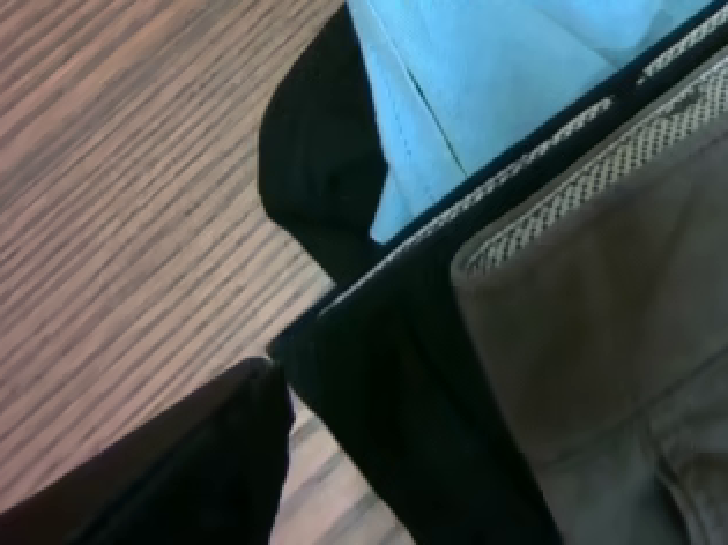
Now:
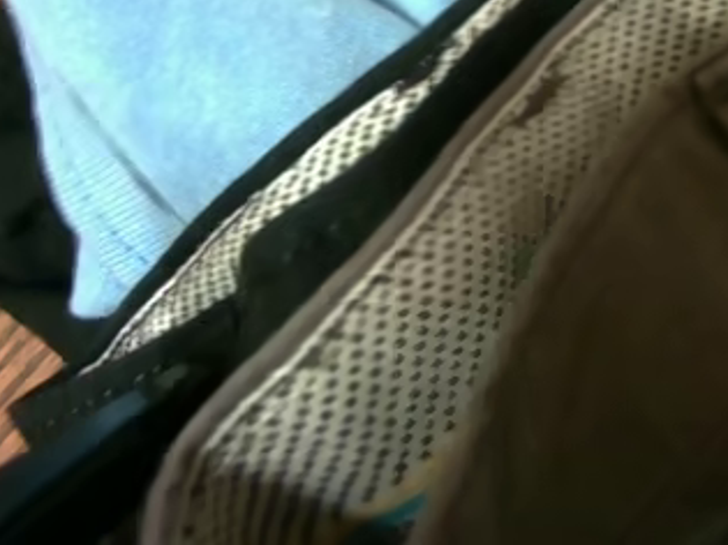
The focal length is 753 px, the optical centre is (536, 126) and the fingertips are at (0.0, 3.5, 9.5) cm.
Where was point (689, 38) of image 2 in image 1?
out of view
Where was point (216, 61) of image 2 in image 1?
[508, 74]
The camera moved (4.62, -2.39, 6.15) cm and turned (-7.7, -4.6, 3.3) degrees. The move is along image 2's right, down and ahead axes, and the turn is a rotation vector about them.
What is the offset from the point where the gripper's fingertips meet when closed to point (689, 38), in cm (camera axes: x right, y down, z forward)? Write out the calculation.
Match in image 1: out of view, so can't triangulate
Estimated depth ≈ 8.6 cm
Right of the camera = (x − centre x) × depth / focal length = (689 − 536) × 8.6 / 753 = 1.7 cm
Down from the camera = (y − centre y) × depth / focal length = (38 − 126) × 8.6 / 753 = -1.0 cm
Offset = (right, down, depth) − fingertips = (1.7, -1.0, 8.6) − (0.0, 3.5, 9.5) = (1.7, -4.5, -0.9) cm
Between the fingers? no
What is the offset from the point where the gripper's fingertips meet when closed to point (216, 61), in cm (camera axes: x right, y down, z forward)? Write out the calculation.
Match in image 1: (508, 74)
Lens distortion: small
With the camera's turn undone = (508, 74) rotated by (7.7, 4.6, -3.3) degrees = (563, -29)
Disparity in x = 563 − 216 = 347 px
Pixels from centre = 563 − 536 = 27 px
Depth = (focal length × move right − pixels from centre × move ahead) / disparity = (753 × 4.62 − 27 × 6.15) / 347 = (3478.86 − 166.05) / 347 = 3312.81 / 347 = 9.5 cm
Right of the camera = (x − centre x) × depth / focal length = (216 − 536) × 9.5 / 753 = -4.0 cm
Down from the camera = (y − centre y) × depth / focal length = (61 − 126) × 9.5 / 753 = -0.8 cm
Offset = (right, down, depth) − fingertips = (-4.0, -0.8, 9.5) − (0.0, 3.5, 9.5) = (-4.0, -4.3, 0.0) cm
Between the fingers? no
